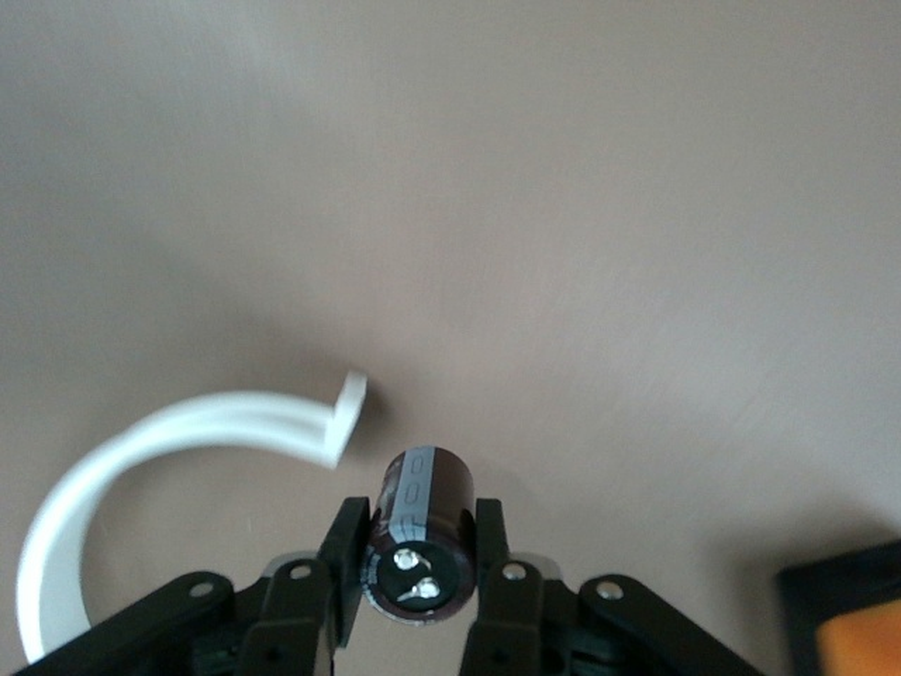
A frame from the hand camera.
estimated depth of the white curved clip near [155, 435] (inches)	7.3
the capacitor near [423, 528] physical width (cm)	2.6
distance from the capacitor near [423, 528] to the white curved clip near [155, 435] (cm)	11.1
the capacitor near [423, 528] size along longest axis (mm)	49
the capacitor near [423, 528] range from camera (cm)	13.1
